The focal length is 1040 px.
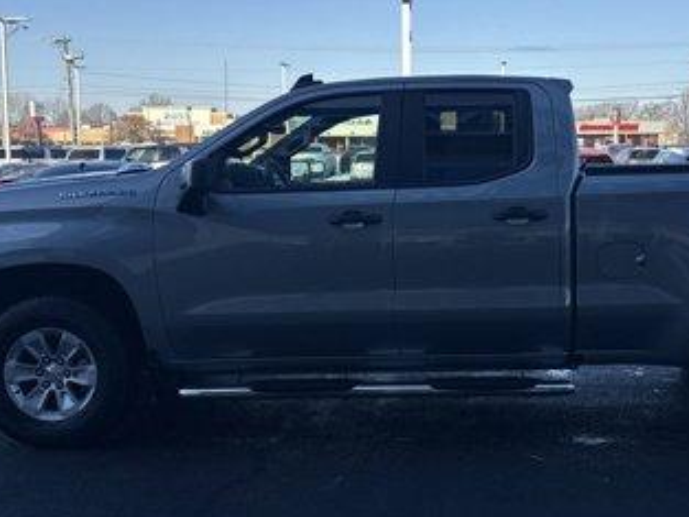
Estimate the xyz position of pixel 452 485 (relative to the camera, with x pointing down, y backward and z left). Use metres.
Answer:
(1.15, -5.28, -0.55)

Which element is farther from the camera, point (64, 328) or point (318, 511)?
point (64, 328)

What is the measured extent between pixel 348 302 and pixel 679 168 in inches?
78.8

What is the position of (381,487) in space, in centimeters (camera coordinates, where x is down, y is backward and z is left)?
(116, -530, -20)

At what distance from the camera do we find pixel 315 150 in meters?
5.88

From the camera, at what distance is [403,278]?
566 cm

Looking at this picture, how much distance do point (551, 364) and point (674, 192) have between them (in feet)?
3.84

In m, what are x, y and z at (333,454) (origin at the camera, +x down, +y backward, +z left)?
(1.10, -5.89, 0.05)

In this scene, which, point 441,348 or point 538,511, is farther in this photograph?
point 441,348

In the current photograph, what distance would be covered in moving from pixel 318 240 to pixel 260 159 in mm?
596

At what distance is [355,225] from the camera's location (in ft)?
18.5

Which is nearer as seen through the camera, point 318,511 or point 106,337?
point 318,511

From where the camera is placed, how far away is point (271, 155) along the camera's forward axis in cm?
588

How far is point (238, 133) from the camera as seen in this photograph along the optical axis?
5.82 metres

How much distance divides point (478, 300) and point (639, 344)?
3.04 ft

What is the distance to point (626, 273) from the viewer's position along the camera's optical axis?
217 inches

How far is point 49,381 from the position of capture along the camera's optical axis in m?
6.08

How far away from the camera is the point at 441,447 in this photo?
19.5ft

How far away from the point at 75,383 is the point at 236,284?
1.12 m

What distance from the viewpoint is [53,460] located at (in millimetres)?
5951

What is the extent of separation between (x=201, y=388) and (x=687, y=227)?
9.26ft
